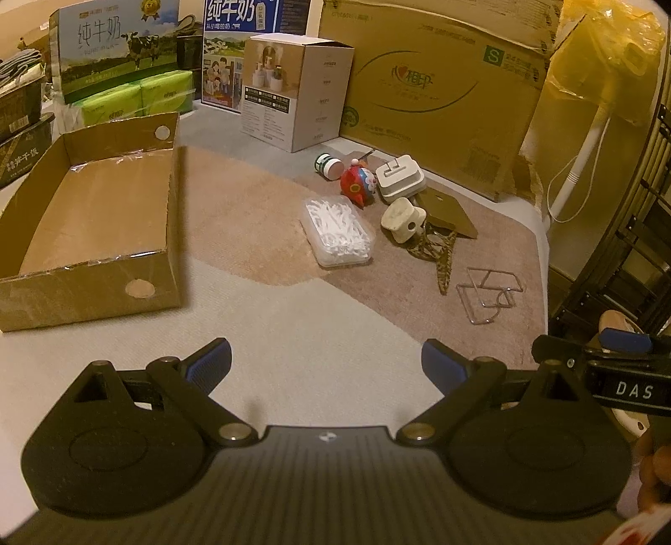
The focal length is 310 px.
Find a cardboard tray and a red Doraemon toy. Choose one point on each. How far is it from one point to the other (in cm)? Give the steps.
Cardboard tray: at (89, 226), depth ≈ 28.8 cm
Red Doraemon toy: at (357, 180), depth ≈ 37.3 cm
Difference in the image plane ≈ 32.3 cm
Depth difference = 37.3 − 28.8 = 8.5 cm
Total distance = √(difference in the image plane² + depth difference²) = √(32.3² + 8.5²) = 33.4 cm
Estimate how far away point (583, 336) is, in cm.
79.6
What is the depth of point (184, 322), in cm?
23.4
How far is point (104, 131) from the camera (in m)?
0.365
